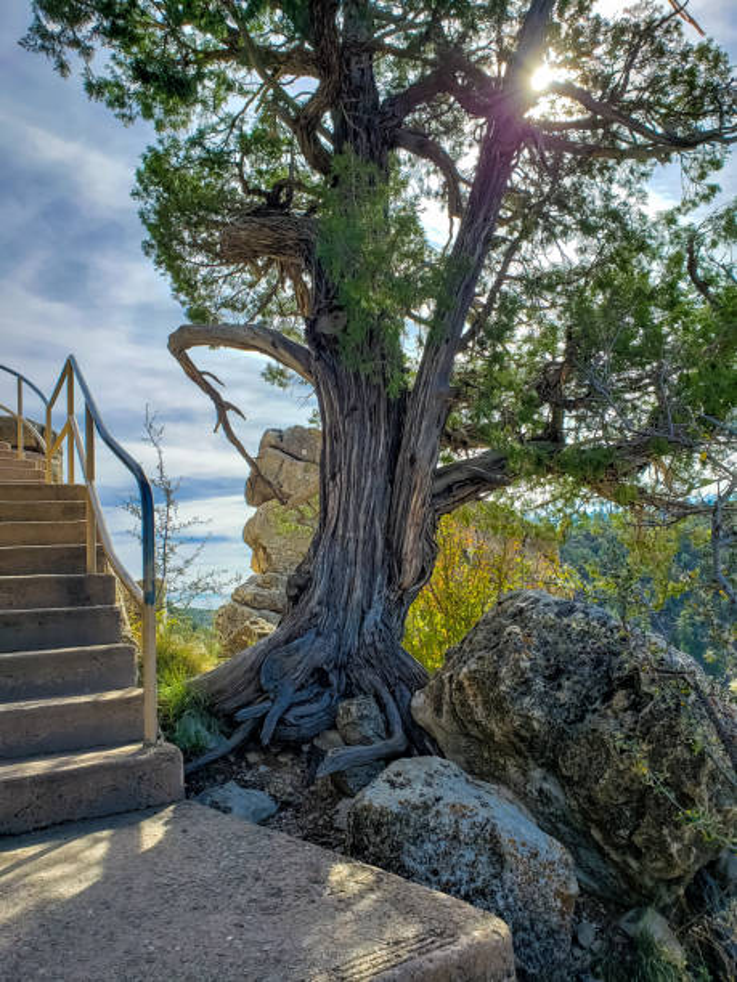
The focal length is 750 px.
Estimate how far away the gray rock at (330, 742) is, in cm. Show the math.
Edges: (314, 746), (340, 734)
Real size ~ 18.9 cm
Size in the image = sqrt((340 - 314)**2 + (746 - 734)**2) = 29 px
Distance = focal length * real size / size in the image = 750 * 18.9 / 29 = 488.8 cm
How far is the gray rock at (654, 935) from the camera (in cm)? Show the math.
Edges: (622, 917), (686, 961)
Real size ~ 34.6 cm
Size in the image = sqrt((686 - 622)**2 + (961 - 917)**2) = 78 px
Distance = focal length * real size / size in the image = 750 * 34.6 / 78 = 332.7 cm
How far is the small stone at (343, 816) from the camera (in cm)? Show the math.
Edges: (346, 797), (337, 829)
Real size ~ 18.1 cm
Size in the image = sqrt((346 - 337)**2 + (829 - 797)**2) = 33 px
Distance = focal length * real size / size in the image = 750 * 18.1 / 33 = 411.4 cm
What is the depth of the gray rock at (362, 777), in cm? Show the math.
Edges: (331, 781), (386, 765)
Real size ~ 33.1 cm
Size in the image = sqrt((386 - 331)**2 + (781 - 765)**2) = 57 px
Distance = focal length * real size / size in the image = 750 * 33.1 / 57 = 435.5 cm
